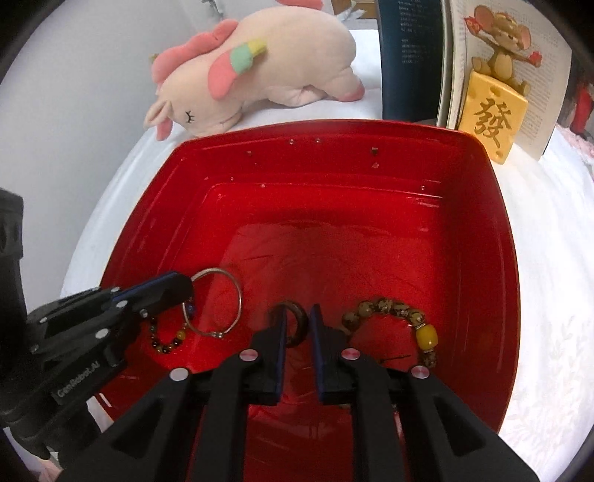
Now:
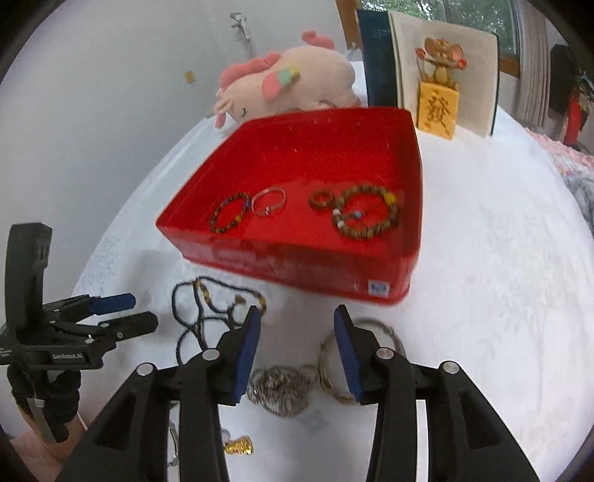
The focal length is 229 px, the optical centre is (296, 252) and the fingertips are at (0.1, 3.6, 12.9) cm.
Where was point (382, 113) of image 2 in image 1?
[420, 135]
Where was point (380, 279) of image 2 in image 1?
out of view
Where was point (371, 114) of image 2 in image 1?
[398, 134]
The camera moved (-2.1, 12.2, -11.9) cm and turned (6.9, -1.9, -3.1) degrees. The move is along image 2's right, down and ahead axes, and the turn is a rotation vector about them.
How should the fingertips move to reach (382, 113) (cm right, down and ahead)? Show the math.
In image 1: (420, 135)
Lens distortion: too large to triangulate
Depth ≈ 23.7 cm
Right of the camera ≈ 11.0 cm
Down from the camera ≈ -17.8 cm
From the fingertips = (right, down, depth) − fingertips = (11.0, -17.8, 23.7) − (0.1, 3.6, 12.9) = (10.9, -21.4, 10.8) cm
Between the fingers? no
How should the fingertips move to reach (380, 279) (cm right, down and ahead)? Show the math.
In image 1: out of view, so can't triangulate
Depth ≈ 13.8 cm
Right of the camera ≈ 5.4 cm
Down from the camera ≈ 1.7 cm
From the fingertips = (right, down, depth) − fingertips = (5.4, 1.7, 13.8) − (0.1, 3.6, 12.9) = (5.3, -1.9, 0.9) cm
Between the fingers? no
